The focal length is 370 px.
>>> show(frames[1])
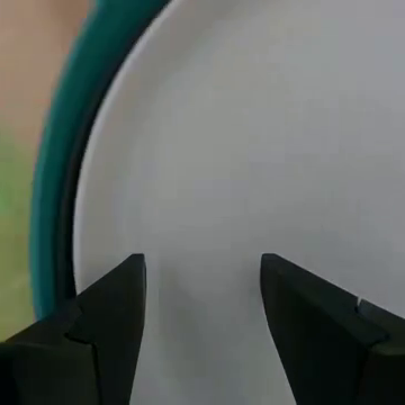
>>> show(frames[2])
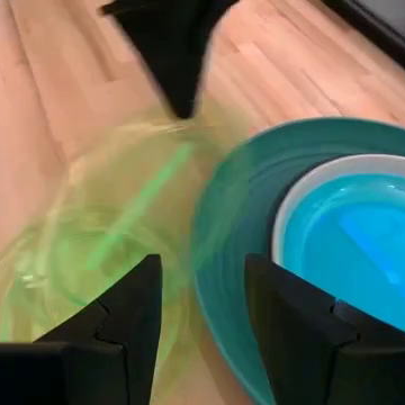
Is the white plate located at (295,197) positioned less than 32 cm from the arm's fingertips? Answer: Yes.
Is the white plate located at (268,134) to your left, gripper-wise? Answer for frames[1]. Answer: No.
